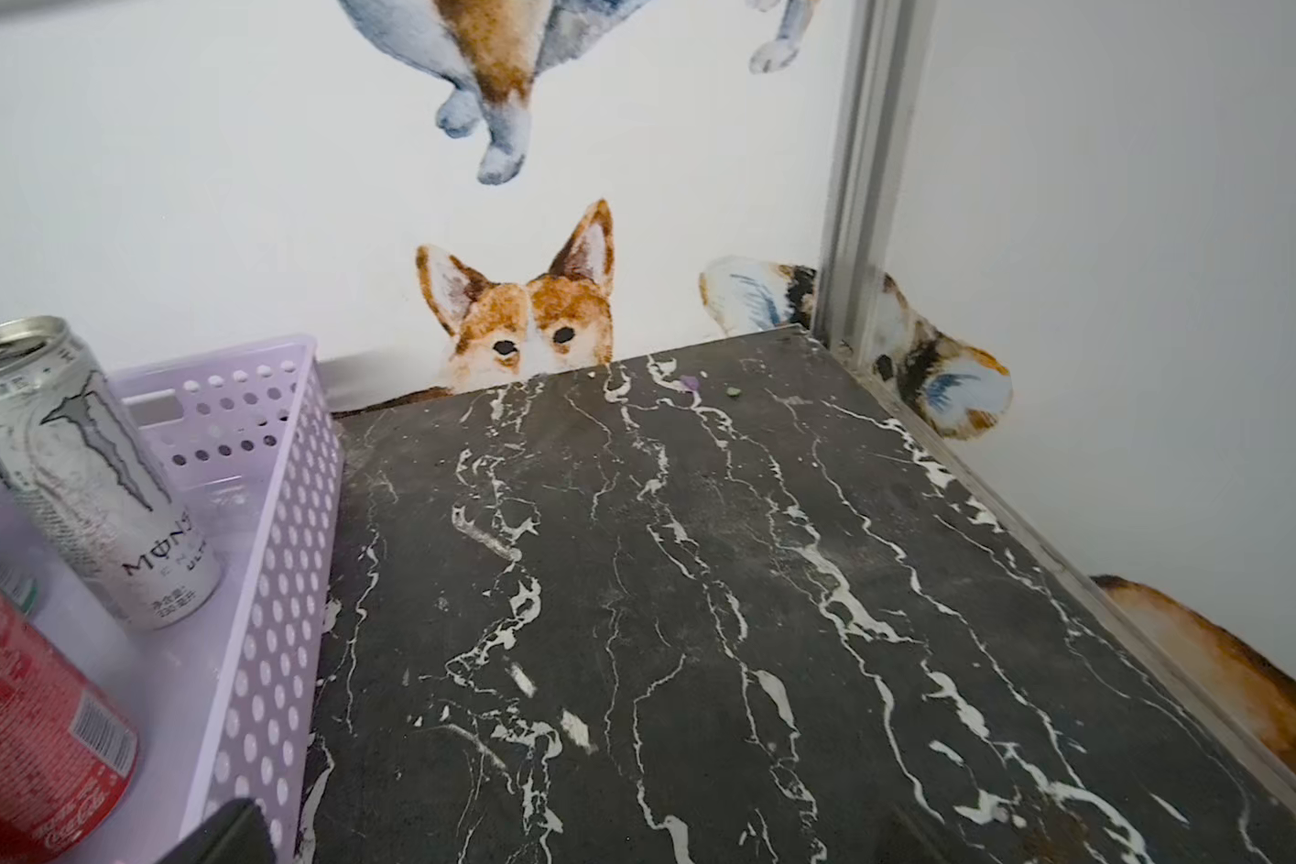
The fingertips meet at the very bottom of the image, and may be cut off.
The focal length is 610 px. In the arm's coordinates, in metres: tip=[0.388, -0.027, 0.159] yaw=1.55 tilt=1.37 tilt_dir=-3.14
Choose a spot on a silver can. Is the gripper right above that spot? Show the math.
Silver can: at (23, 395)
Spot straight below the gripper: below the image
Offset right in the image ~ -0.227 m
Offset up in the image ~ 0.169 m
Image right, in the arm's axes = (cos(yaw), sin(yaw)) = (cos(1.55), sin(1.55)) = (0.021, 1.000)
Image up, in the arm's axes = (-sin(yaw), cos(yaw)) = (-1.000, 0.021)
Move = offset right * image right + offset up * image up = -0.227 * (0.021, 1.000) + 0.169 * (-1.000, 0.021) = (-0.174, -0.223) m
Goal = tip + move = (0.388, -0.027) + (-0.174, -0.223) = (0.214, -0.250) m
Distance to move = sqrt((-0.174)**2 + (-0.223)**2) = 0.283 m
Lined up (within 0.02 m)? 0.283 >= 0.02, so no
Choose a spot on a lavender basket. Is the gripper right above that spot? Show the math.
Lavender basket: at (243, 388)
Spot straight below the gripper: below the image
Offset right in the image ~ -0.223 m
Offset up in the image ~ 0.295 m
Image right, in the arm's axes = (cos(yaw), sin(yaw)) = (cos(1.55), sin(1.55)) = (0.021, 1.000)
Image up, in the arm's axes = (-sin(yaw), cos(yaw)) = (-1.000, 0.021)
Move = offset right * image right + offset up * image up = -0.223 * (0.021, 1.000) + 0.295 * (-1.000, 0.021) = (-0.300, -0.217) m
Goal = tip + move = (0.388, -0.027) + (-0.300, -0.217) = (0.088, -0.244) m
Distance to move = sqrt((-0.300)**2 + (-0.217)**2) = 0.370 m
Lined up (within 0.02 m)? 0.370 >= 0.02, so no
